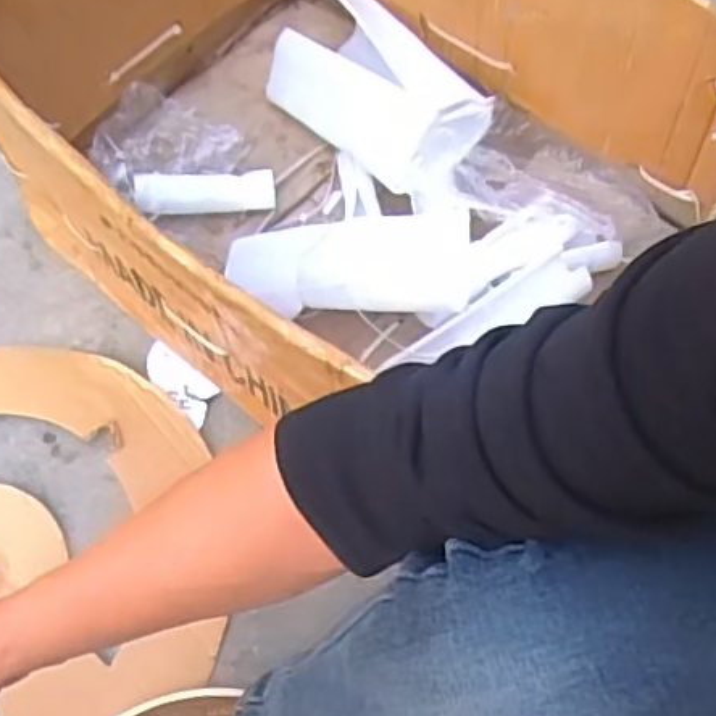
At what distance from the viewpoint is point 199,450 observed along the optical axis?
3.035ft

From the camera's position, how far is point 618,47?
85.4 cm

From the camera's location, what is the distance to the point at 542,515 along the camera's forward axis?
1.170 ft

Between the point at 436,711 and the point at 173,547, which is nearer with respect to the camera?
the point at 436,711

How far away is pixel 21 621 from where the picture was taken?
49.1 centimetres

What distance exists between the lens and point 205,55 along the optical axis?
3.689 ft

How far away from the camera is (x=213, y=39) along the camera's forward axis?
3.652 feet

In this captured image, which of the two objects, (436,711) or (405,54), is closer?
(436,711)

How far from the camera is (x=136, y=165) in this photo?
41.27 inches

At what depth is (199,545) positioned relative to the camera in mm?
456

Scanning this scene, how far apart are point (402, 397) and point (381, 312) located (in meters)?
0.487

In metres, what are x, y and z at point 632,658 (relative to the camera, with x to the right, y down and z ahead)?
(0.101, 0.111, 0.335)

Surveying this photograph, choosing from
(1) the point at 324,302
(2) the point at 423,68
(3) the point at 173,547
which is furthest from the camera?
(2) the point at 423,68

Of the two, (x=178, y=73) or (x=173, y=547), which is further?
(x=178, y=73)

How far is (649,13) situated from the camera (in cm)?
79.2

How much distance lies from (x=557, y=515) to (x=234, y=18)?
914mm

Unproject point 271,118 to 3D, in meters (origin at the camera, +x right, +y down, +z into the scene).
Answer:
(-0.103, -0.287, 1.103)

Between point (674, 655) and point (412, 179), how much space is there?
26.35 inches

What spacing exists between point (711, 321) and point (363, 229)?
2.165ft

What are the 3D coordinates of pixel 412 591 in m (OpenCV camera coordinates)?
(0.023, 0.097, 0.381)

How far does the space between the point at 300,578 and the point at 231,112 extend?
77.8 cm

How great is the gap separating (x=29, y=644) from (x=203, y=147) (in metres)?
0.704

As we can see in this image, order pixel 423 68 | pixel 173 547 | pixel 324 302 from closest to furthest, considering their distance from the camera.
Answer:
pixel 173 547 → pixel 324 302 → pixel 423 68
